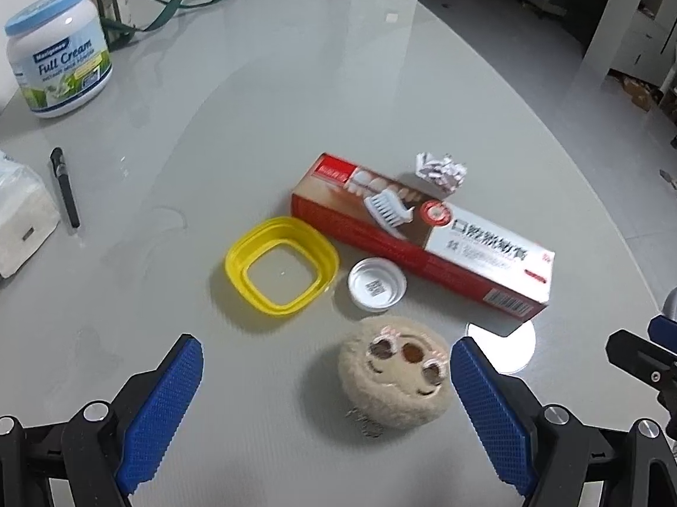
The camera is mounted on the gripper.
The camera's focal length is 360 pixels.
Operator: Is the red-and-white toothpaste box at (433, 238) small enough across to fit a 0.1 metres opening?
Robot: Yes.
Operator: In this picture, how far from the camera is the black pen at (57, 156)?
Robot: ~0.315 metres.
